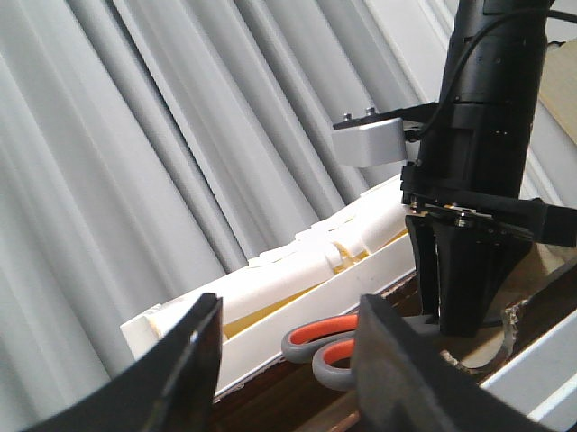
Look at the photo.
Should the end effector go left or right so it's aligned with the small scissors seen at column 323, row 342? right
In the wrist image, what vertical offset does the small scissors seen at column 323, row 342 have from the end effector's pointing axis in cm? 11.0 down
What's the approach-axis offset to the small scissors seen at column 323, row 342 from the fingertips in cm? 13.1
